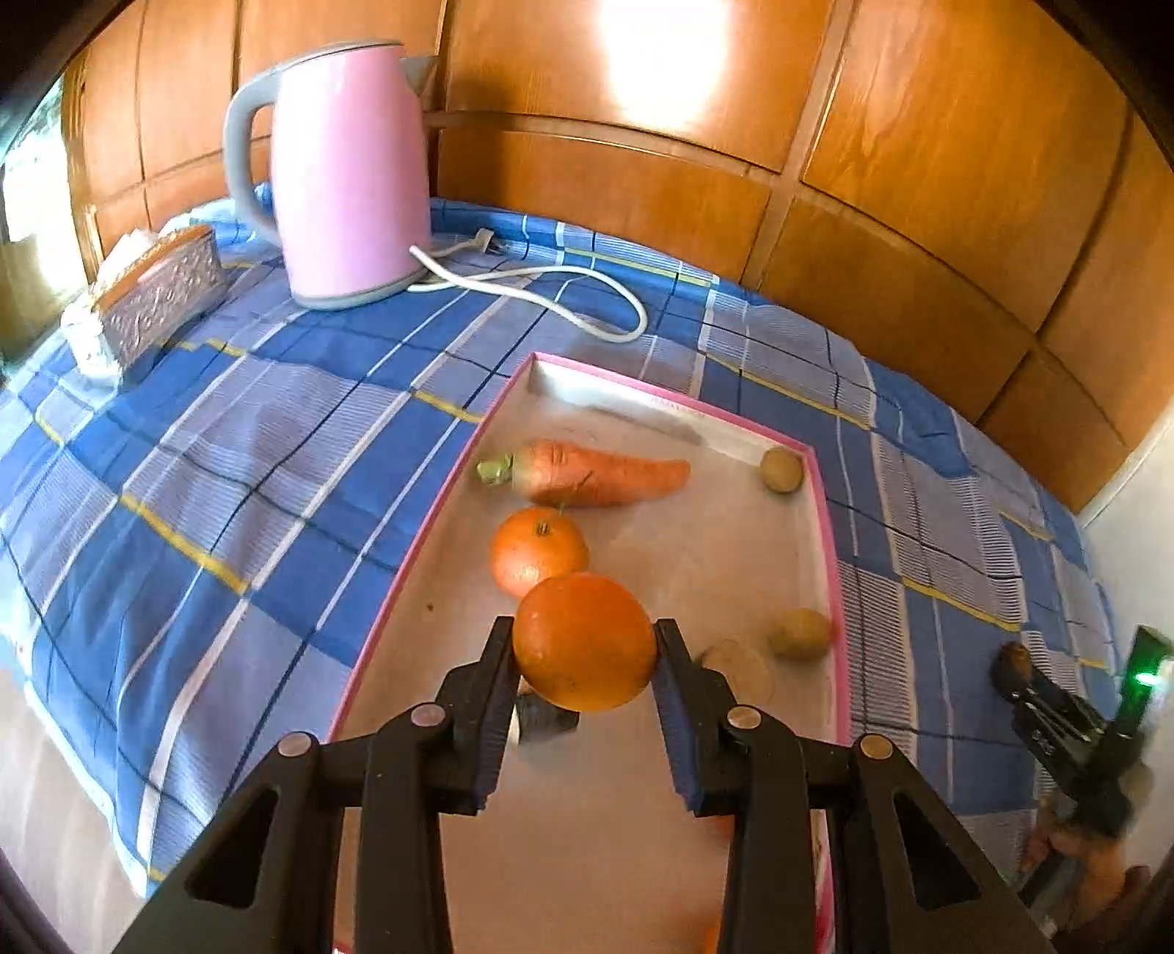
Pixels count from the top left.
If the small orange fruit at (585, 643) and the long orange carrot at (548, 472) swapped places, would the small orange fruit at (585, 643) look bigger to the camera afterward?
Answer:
no
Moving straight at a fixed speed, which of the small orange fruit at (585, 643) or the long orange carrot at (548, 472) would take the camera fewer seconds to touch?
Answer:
the small orange fruit
